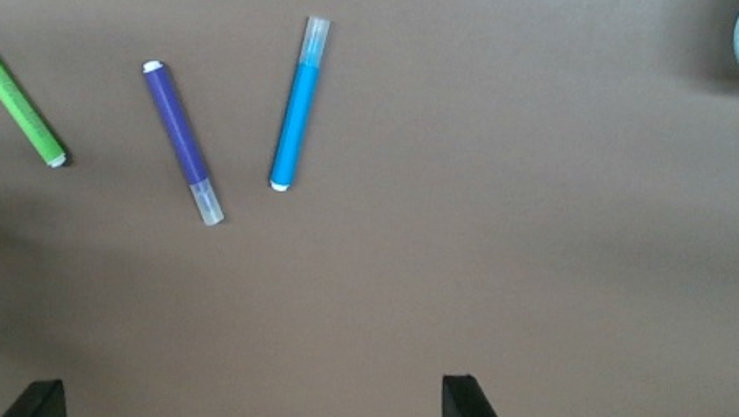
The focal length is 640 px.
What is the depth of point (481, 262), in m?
0.507
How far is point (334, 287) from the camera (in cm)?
51.8
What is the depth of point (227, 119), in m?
0.487
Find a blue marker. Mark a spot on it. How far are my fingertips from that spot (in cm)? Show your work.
Where the fingertips would meet: at (254, 388), depth ≈ 16.4 cm
Blue marker: at (283, 170), depth ≈ 48.2 cm
Forward = object depth - fingertip depth = 48.2 - 16.4 = 31.8 cm
Right of the fingertips ≈ 0.1 cm
Down from the fingertips ≈ -4.9 cm
Straight-line distance = sqrt(forward^2 + right^2 + down^2) = sqrt(31.8^2 + 0.1^2 + (-4.9)^2) = 32.2 cm
